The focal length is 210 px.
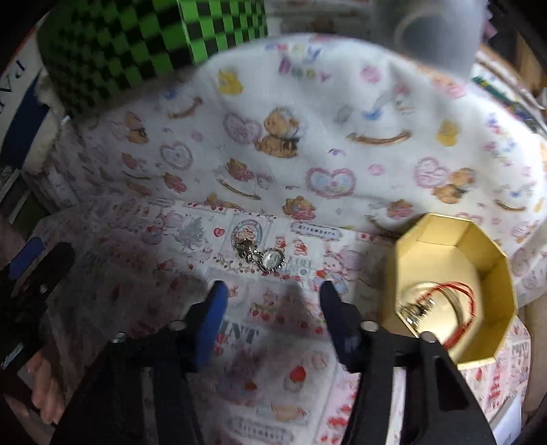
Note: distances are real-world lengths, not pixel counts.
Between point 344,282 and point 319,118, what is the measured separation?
0.118 meters

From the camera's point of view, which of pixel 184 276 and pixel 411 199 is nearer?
pixel 411 199

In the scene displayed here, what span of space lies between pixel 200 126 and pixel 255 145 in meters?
0.044

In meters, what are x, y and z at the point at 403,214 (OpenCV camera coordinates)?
(0.105, -0.013, 0.146)

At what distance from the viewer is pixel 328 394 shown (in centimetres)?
10.4

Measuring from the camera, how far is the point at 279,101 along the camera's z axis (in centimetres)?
10.4

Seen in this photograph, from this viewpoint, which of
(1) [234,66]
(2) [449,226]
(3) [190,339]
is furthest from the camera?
(2) [449,226]

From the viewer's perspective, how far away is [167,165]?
0.177m

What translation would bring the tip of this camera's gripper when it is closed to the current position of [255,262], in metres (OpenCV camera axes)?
(-0.016, -0.011, 0.041)

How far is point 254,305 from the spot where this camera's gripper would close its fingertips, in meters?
0.031

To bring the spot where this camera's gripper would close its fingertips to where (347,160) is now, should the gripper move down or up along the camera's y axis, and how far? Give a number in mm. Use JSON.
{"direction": "up", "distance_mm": 82}

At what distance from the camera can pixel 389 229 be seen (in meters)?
0.164

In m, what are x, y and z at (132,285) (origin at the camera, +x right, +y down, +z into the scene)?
(-0.131, 0.051, 0.159)

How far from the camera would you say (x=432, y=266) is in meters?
0.145

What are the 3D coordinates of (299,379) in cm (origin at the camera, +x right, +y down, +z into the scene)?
(1.7, 9.9, 11.3)

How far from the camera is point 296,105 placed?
104 mm

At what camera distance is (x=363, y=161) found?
122 mm

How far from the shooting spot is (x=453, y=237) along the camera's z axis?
0.142m

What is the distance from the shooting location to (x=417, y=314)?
0.406 ft

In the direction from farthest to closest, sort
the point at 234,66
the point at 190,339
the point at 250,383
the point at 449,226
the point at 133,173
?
1. the point at 133,173
2. the point at 449,226
3. the point at 250,383
4. the point at 234,66
5. the point at 190,339

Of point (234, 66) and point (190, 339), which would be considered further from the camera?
point (234, 66)

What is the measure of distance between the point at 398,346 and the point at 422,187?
0.112 meters

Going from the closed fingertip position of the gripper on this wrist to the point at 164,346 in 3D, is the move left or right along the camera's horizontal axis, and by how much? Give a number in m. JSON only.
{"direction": "left", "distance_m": 0.042}

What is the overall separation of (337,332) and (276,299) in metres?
0.073

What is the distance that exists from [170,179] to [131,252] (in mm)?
86

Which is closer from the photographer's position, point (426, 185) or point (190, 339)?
point (190, 339)

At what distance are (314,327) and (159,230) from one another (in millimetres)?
172
